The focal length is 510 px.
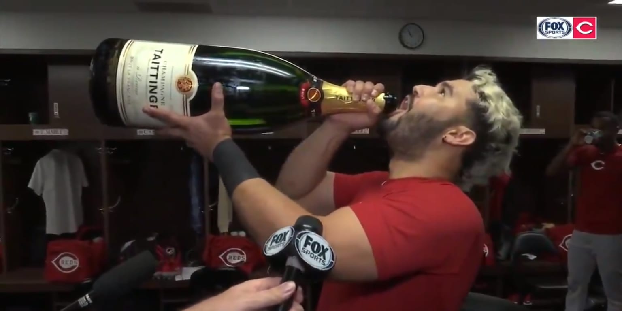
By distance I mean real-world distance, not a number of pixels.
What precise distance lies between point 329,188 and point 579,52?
3.54 metres

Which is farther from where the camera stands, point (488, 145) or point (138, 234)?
point (138, 234)

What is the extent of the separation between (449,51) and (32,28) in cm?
294

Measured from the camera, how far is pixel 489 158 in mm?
1034

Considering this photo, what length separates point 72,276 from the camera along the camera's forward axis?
291cm

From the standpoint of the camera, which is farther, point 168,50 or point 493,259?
point 493,259

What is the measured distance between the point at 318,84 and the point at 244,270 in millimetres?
1975

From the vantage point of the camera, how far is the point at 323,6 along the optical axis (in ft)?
10.9

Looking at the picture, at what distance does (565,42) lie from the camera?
3902mm

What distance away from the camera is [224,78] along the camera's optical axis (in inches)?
41.4

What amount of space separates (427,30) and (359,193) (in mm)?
2917

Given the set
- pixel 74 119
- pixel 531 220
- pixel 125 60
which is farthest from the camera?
pixel 531 220

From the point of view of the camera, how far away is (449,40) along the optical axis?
3.76 meters

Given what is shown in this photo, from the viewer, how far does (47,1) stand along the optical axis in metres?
3.17

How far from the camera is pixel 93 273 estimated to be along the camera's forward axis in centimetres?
299

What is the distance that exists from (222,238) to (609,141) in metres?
2.29

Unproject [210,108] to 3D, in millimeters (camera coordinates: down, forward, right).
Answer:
(-88, 945, -187)

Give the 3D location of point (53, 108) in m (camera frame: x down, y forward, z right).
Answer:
(-0.29, 3.10, -1.57)

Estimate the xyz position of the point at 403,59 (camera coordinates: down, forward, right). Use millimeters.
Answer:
(-609, 3223, 589)

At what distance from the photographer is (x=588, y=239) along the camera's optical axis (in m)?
2.84

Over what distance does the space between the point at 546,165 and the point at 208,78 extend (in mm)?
3377

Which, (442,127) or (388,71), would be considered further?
(388,71)

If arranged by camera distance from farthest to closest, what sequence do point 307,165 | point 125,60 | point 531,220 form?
point 531,220, point 307,165, point 125,60
